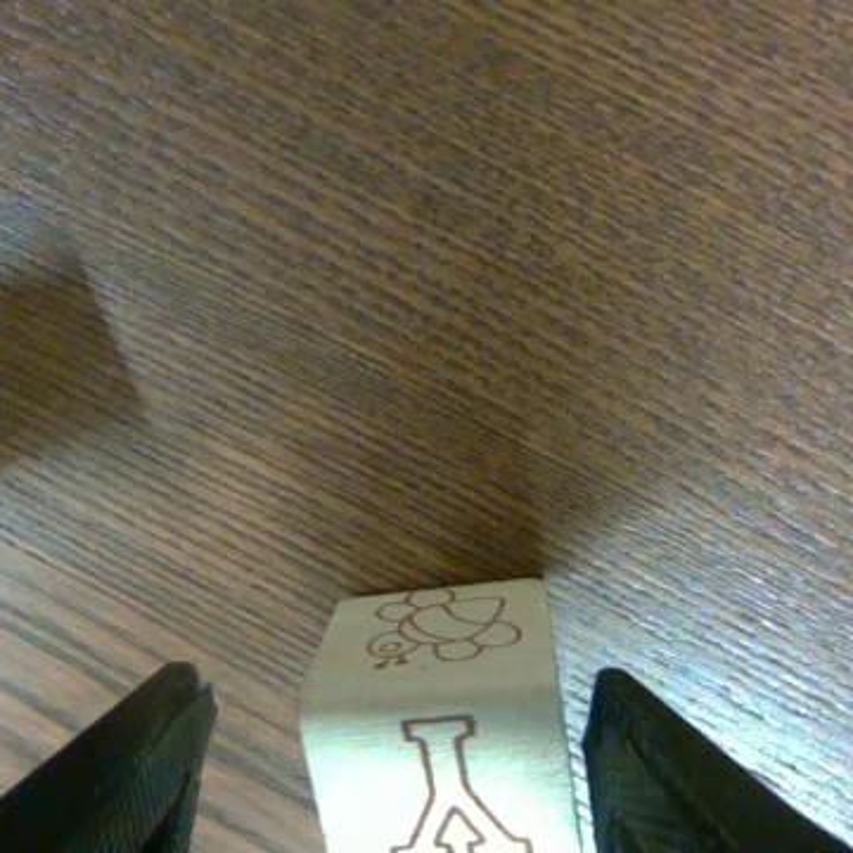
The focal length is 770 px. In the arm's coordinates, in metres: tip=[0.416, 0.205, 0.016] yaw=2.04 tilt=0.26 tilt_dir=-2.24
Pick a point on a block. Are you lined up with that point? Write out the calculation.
Block: at (432, 726)
Where the gripper would land: (389, 706)
Gap right in the picture ≈ 0.006 m
Gap up in the picture ≈ 0.003 m
Picture right, in the arm's axes = (cos(yaw), sin(yaw)) = (cos(2.04), sin(2.04)) = (-0.452, 0.892)
Picture up, in the arm's axes = (-sin(yaw), cos(yaw)) = (-0.892, -0.452)
Move = gap right · picture right + gap up · picture up = 0.006 · (-0.452, 0.892) + 0.003 · (-0.892, -0.452) = (-0.005, 0.004) m
Target = tip + move = (0.416, 0.205) + (-0.005, 0.004) = (0.411, 0.209) m
Distance to move = √((-0.005)² + 0.004²) = 0.006 m
Lined up (within 0.02 m)? 0.006 < 0.02, so yes
